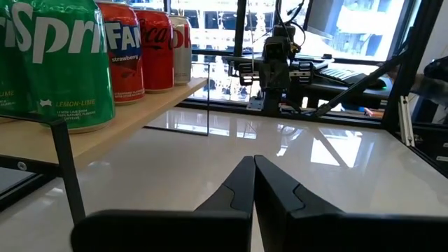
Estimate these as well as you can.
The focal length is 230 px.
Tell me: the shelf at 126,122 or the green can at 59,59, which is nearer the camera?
green can
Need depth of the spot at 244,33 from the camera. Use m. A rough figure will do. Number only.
1.18
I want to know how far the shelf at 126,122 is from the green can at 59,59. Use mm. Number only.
88
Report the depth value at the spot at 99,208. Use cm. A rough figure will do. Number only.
33
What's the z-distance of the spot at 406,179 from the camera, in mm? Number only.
443
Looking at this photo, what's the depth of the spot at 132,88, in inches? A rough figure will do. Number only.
12
